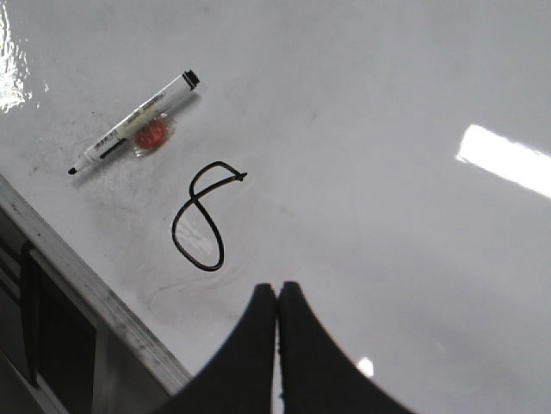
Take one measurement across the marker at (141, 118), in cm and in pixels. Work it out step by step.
True span ≈ 13.7 cm
Endpoints: (70, 173), (196, 76)
Apparent span = sqrt((196 - 70)^2 + (173 - 76)^2) = 159 px
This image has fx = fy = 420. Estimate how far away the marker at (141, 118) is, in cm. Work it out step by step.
Depth = focal length * true span / apparent span = 420 * 13.7 / 159 = 36.2 cm
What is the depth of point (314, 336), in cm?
8.3
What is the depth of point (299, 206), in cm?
31.1
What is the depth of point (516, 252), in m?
0.258
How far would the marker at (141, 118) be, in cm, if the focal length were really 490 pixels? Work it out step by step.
Depth = focal length * true span / apparent span = 490 * 13.7 / 159 = 42.2 cm
